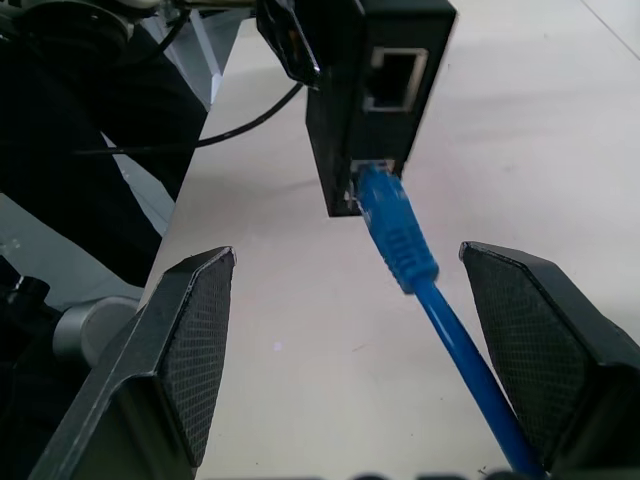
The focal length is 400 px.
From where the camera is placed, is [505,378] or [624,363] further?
[505,378]

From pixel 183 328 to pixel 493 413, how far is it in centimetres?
5.7

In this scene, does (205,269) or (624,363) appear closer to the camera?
(624,363)

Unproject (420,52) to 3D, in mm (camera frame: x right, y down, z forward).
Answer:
(24, -43, 91)

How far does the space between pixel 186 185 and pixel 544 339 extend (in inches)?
10.72

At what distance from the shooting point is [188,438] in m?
0.065

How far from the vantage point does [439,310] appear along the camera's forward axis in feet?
0.267

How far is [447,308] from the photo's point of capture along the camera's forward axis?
0.267ft

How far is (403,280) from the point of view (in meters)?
0.091

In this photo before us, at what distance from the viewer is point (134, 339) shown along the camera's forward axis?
0.207 ft

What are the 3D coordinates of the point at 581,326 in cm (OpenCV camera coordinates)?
(4.2, 1.4, 6.1)

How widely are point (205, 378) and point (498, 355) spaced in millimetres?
61

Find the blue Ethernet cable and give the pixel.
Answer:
(405, 241)

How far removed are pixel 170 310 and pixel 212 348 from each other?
0.64 inches

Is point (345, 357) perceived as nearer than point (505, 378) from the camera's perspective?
No

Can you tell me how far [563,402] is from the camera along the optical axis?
62 mm

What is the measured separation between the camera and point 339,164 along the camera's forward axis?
0.367 ft

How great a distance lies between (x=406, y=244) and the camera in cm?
9.4
